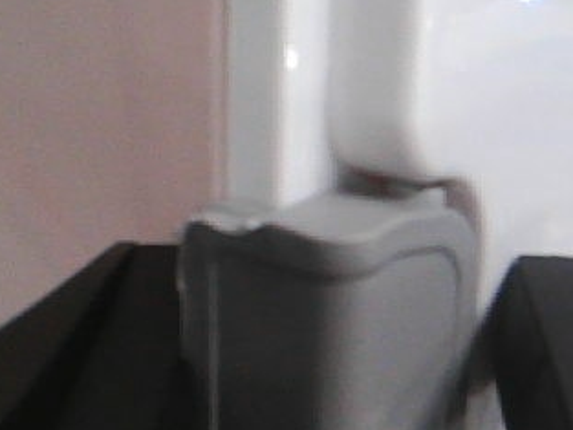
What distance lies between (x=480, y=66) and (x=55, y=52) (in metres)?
0.054

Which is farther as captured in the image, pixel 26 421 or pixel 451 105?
pixel 451 105

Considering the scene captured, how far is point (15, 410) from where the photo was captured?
3.10 inches

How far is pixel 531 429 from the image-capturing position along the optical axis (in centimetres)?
9.5

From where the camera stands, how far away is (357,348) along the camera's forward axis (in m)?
0.092

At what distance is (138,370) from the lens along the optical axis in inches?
3.58

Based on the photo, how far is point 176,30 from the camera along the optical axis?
97 mm

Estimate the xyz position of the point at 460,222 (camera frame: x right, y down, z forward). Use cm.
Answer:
(2.0, 0.1, 10.3)

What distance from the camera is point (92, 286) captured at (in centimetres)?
10.1

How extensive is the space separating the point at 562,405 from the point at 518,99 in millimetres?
40

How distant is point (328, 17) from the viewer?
9.7cm

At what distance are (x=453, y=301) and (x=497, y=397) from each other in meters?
0.020

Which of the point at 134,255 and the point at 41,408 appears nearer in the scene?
the point at 41,408

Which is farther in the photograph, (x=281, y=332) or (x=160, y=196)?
(x=160, y=196)

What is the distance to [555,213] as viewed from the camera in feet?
0.431

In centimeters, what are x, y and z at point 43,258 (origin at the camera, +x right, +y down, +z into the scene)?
(-3.9, 0.7, 15.0)

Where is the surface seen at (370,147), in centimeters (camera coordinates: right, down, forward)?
(1.0, -0.8, 10.2)

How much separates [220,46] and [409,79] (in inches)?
0.78

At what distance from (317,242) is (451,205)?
28 millimetres

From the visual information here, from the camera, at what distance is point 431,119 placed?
0.332ft

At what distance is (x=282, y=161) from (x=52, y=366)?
0.032 m
